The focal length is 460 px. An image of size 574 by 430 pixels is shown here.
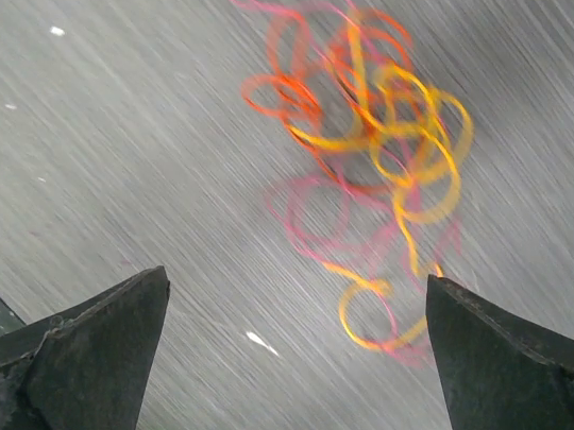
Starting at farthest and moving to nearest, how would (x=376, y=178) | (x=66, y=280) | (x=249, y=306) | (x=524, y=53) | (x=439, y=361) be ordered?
1. (x=66, y=280)
2. (x=249, y=306)
3. (x=376, y=178)
4. (x=524, y=53)
5. (x=439, y=361)

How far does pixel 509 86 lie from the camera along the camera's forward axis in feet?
0.771

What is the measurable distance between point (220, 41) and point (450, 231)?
17.0cm

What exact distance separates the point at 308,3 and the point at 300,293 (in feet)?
0.563

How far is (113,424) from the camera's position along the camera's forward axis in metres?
0.109

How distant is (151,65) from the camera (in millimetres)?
277

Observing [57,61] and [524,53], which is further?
[57,61]

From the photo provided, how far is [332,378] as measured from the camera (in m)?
0.313

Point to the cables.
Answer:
(360, 114)

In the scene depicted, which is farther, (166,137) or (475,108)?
(166,137)

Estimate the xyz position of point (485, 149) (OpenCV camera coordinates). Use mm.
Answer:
(108, -36, 247)

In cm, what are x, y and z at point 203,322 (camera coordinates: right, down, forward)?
(-5.9, 7.6, 32.4)

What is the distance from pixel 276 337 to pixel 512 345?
24.0cm

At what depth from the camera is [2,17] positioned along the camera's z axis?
289 millimetres

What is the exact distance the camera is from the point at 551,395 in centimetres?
7.3

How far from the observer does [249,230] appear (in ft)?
0.965

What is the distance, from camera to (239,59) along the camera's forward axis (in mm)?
264

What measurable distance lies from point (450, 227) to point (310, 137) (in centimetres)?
9.6
